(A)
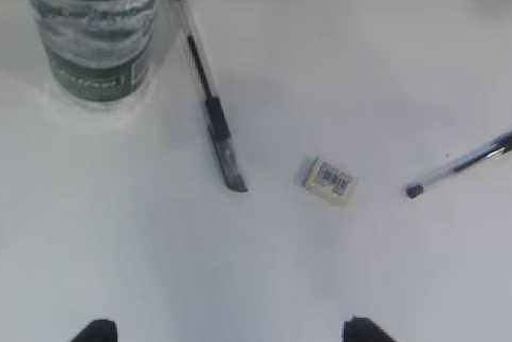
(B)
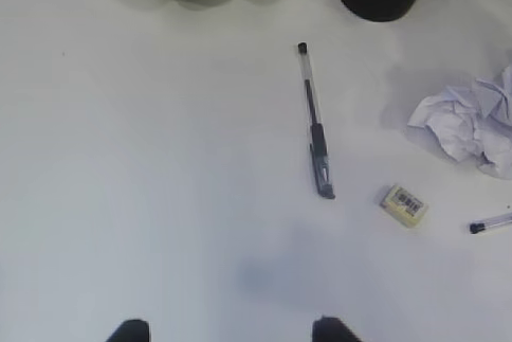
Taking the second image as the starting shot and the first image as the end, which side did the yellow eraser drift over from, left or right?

Right

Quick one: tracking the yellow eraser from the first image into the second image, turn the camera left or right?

Right

